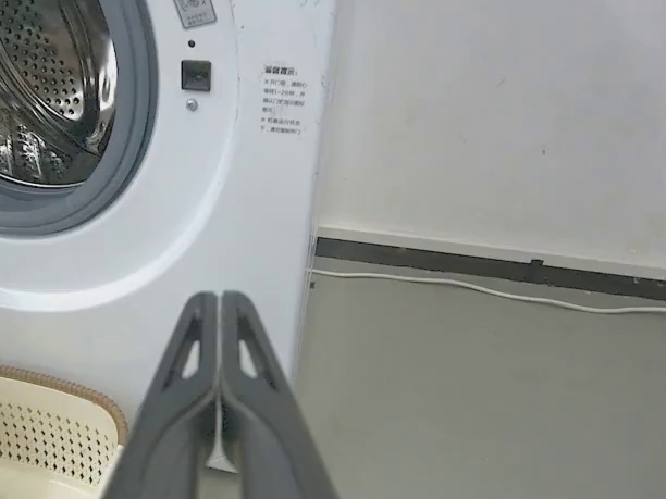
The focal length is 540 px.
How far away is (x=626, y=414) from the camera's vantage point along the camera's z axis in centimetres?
83.0

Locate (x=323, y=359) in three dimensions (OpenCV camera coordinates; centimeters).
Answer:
(-1.6, 17.1, 84.2)

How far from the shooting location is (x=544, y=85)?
2.935ft

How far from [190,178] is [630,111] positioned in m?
0.74

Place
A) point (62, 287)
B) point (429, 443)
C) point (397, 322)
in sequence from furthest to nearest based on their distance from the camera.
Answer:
point (397, 322)
point (429, 443)
point (62, 287)

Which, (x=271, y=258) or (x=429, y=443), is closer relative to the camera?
(x=271, y=258)

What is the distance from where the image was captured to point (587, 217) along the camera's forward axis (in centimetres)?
100.3

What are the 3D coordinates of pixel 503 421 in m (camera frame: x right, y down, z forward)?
(0.227, 0.236, 0.787)

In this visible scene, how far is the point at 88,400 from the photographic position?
0.52 metres

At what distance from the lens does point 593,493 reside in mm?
710

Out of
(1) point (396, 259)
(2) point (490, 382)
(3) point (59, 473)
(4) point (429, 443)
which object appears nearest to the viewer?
(3) point (59, 473)

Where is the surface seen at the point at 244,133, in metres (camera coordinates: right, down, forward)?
(-0.065, -0.085, 0.388)

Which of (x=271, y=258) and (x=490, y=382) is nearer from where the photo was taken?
(x=271, y=258)

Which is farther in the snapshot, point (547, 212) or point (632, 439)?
point (547, 212)

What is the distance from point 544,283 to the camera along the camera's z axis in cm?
106.2

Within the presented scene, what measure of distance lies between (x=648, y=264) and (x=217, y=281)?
0.85 m

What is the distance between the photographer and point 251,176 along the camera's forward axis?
406mm

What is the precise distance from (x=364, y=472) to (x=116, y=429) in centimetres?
32.0

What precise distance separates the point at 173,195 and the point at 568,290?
0.84 meters

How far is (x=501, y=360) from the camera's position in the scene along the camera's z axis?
896 mm

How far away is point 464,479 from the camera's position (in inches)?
27.36

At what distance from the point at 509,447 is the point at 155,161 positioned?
596 mm

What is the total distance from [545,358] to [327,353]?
33.8 centimetres
